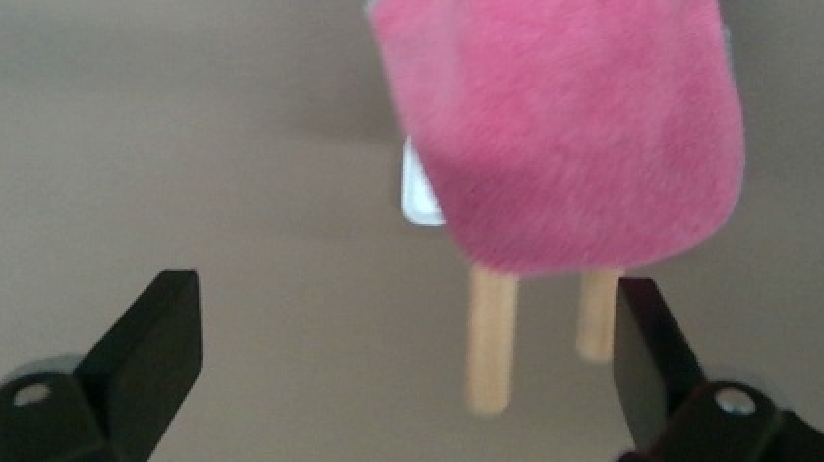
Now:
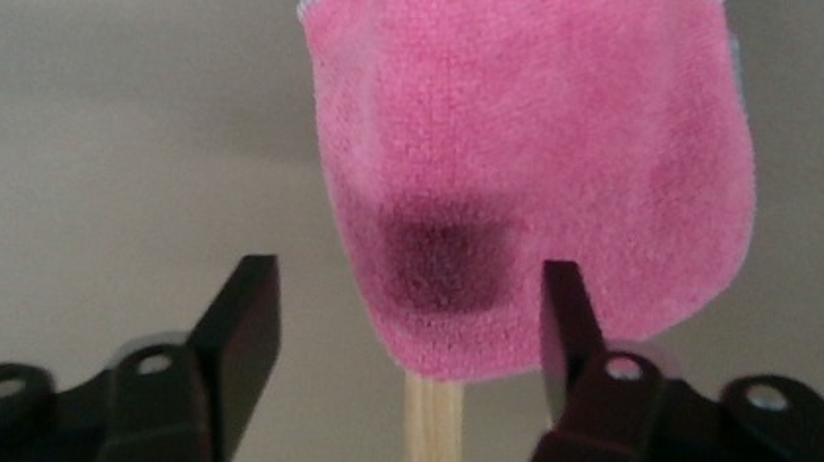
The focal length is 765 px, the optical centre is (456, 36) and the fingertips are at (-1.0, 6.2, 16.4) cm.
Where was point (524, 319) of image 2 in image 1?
[566, 227]
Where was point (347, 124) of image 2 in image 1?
[424, 84]
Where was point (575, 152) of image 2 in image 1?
[605, 97]
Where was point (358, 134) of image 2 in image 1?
[437, 90]
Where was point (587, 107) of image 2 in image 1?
[614, 61]
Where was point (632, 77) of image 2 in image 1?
[647, 42]
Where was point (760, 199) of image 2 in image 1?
[748, 156]
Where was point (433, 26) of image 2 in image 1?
out of view
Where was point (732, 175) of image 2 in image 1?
[725, 130]
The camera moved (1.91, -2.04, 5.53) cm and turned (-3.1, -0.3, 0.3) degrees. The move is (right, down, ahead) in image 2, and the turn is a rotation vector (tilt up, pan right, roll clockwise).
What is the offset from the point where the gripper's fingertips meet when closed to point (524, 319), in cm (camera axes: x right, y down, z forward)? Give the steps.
In image 1: (566, 227)
Lens distortion: small
Without the rotation = (566, 227) rotated by (3.1, 0.3, -0.3) degrees = (570, 183)
Parallax in y = 183 - 319 = -136 px
Pixels from centre = 183 - 36 = 147 px
Depth = (focal length × move down - pixels from centre × move ahead) / parallax = (765 × (-2.04) - 147 × 5.53) / (-136) = (-1560.6 - 812.91) / (-136) = -2373.51 / (-136) = 17.5 cm
Right of the camera = (x - centre x) × depth / focal length = (524 - 456) × 17.5 / 765 = 1.6 cm
Down from the camera = (y - centre y) × depth / focal length = (319 - 36) × 17.5 / 765 = 6.5 cm
From the fingertips = (right, down, depth) - fingertips = (1.6, 6.5, 17.5) - (-1.0, 6.2, 16.4) = (2.6, 0.3, 1.1) cm
Between the fingers? maybe
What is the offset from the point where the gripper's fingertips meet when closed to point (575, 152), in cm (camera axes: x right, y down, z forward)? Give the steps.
In image 1: (605, 97)
Lens distortion: small
Without the rotation = (605, 97) rotated by (3.1, 0.3, -0.3) degrees = (609, 55)
Parallax in y = 55 - 152 = -97 px
Pixels from centre = 55 - 36 = 19 px
Depth = (focal length × move down - pixels from centre × move ahead) / parallax = (765 × (-2.04) - 19 × 5.53) / (-97) = (-1560.6 - 105.07) / (-97) = -1665.67 / (-97) = 17.2 cm
Right of the camera = (x - centre x) × depth / focal length = (575 - 456) × 17.2 / 765 = 2.7 cm
Down from the camera = (y - centre y) × depth / focal length = (152 - 36) × 17.2 / 765 = 2.6 cm
From the fingertips = (right, down, depth) - fingertips = (2.7, 2.6, 17.2) - (-1.0, 6.2, 16.4) = (3.7, -3.6, 0.8) cm
Between the fingers? no
